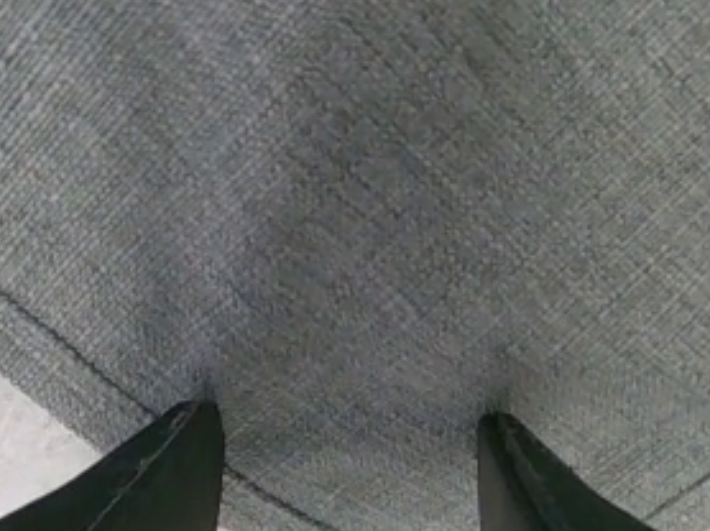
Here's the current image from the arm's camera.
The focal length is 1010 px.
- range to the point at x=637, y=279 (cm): 13.3
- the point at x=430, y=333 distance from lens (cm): 13.9
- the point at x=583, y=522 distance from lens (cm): 9.7
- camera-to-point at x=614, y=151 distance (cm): 12.3
